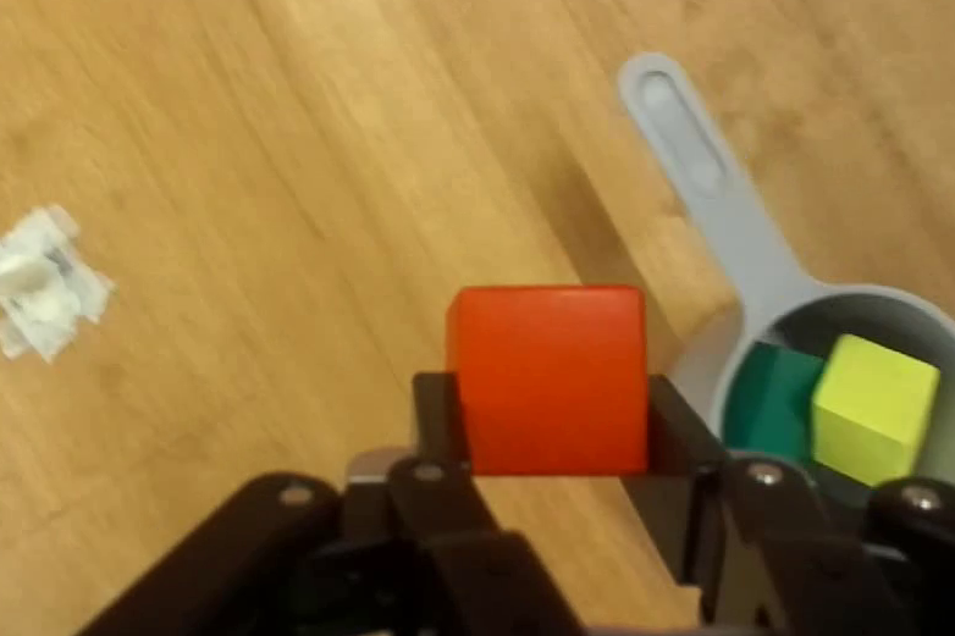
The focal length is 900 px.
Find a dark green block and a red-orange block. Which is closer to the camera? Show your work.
Dark green block: pixel (773, 401), depth ~ 28.4 cm
Red-orange block: pixel (552, 374), depth ~ 15.1 cm
Depths: 15.1 < 28.4
Closer to the camera: red-orange block
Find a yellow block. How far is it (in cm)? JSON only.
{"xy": [876, 408], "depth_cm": 26.6}
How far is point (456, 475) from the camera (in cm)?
12.6
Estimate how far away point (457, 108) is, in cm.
31.0
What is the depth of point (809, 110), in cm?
31.6
